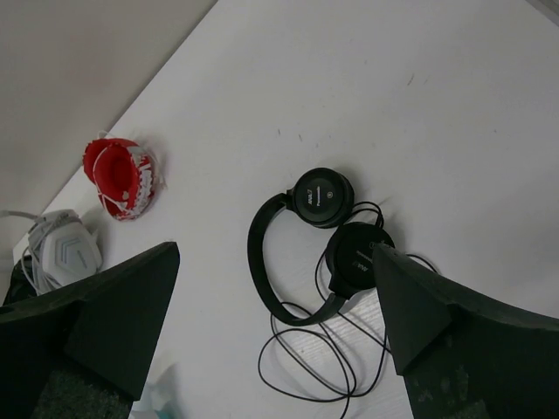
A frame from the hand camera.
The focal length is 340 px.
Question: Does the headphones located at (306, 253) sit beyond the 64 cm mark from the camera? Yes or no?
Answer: No

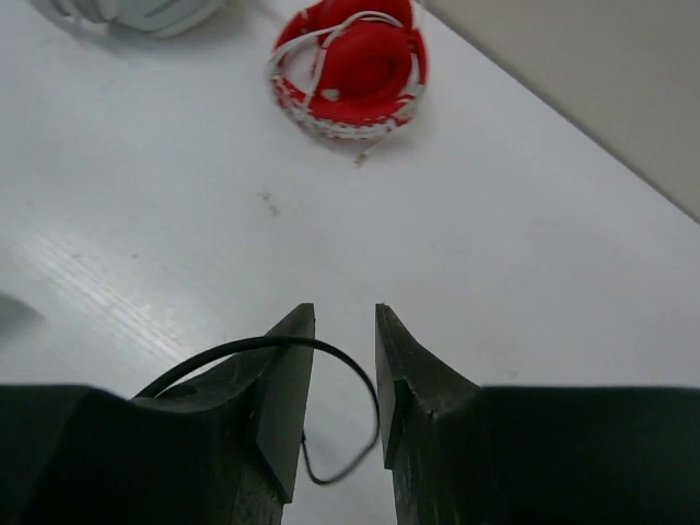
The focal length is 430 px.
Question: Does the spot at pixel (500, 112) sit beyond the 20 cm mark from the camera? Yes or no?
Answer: Yes

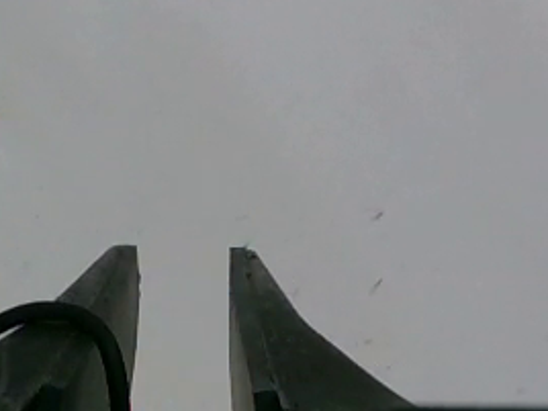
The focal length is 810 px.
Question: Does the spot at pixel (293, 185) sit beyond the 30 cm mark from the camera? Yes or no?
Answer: Yes

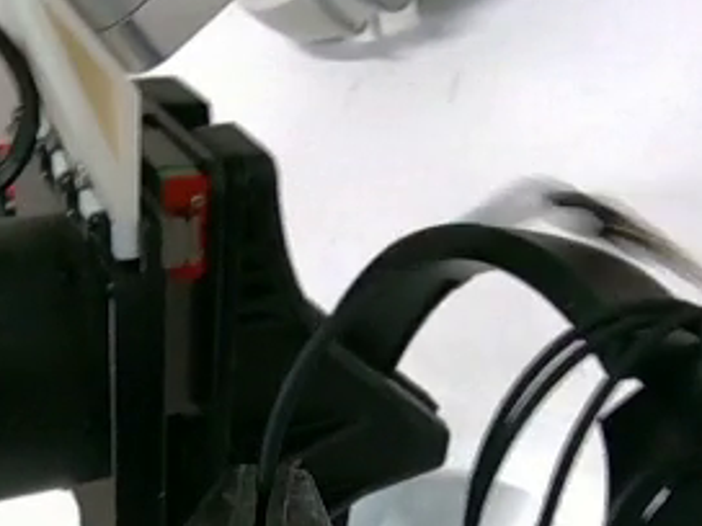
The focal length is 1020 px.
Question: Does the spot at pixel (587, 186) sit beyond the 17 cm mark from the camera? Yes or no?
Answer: Yes

